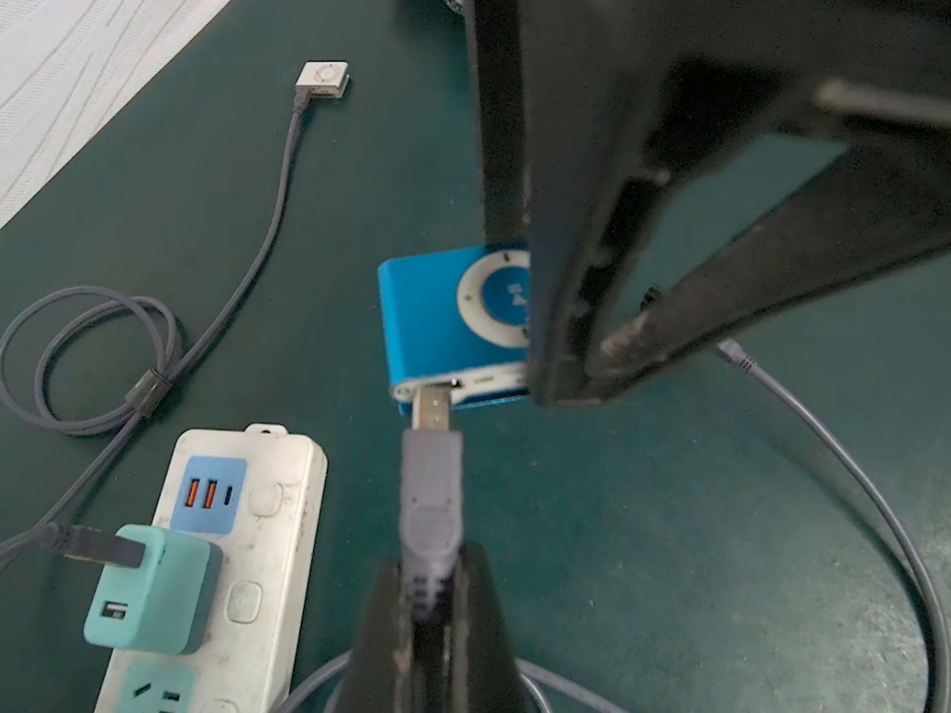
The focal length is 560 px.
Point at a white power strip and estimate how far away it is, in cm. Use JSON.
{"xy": [178, 711], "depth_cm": 23.0}
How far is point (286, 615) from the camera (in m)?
0.244
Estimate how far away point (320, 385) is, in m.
0.331
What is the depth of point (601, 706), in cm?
22.5
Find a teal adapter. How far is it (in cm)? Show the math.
Location: (151, 601)
Edges: (99, 578), (210, 606)
Apparent size = √((210 - 99)² + (606 - 578)²) = 114 px
Physical size ≈ 4.6 cm
Depth = focal length · physical size / apparent size = 560 · 4.6 / 114 = 22.6 cm
